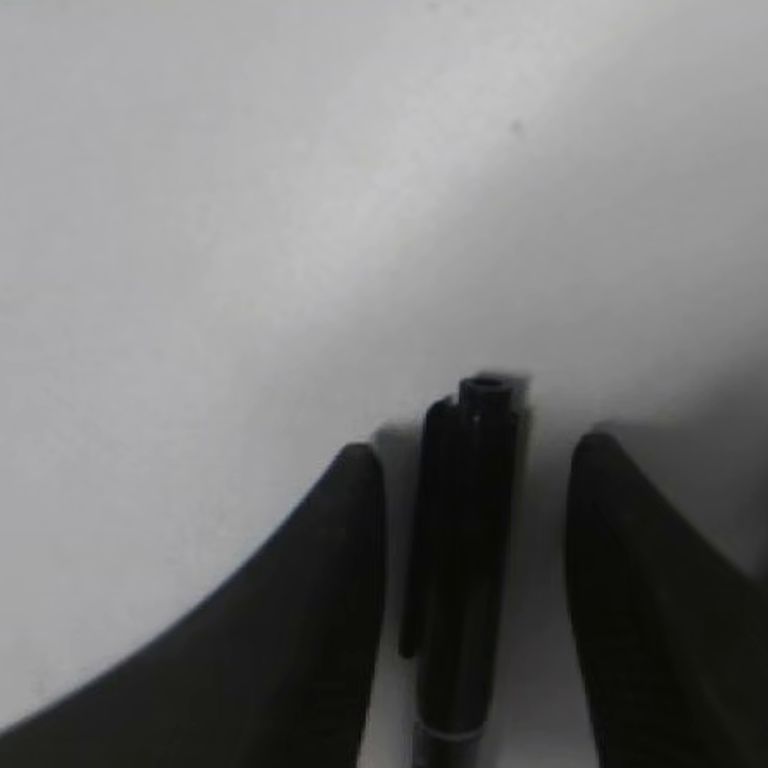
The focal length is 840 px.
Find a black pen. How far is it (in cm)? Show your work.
Position in the image: (470, 439)
Endpoints: (409, 571), (500, 581)
Size in the image = √((500 - 409)² + (581 - 571)²) = 92 px
True size ≈ 1.4 cm
Depth = focal length · true size / size in the image = 840 · 1.4 / 92 = 12.8 cm
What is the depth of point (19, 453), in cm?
13.4
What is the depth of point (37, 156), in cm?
12.6
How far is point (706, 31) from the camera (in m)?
0.110
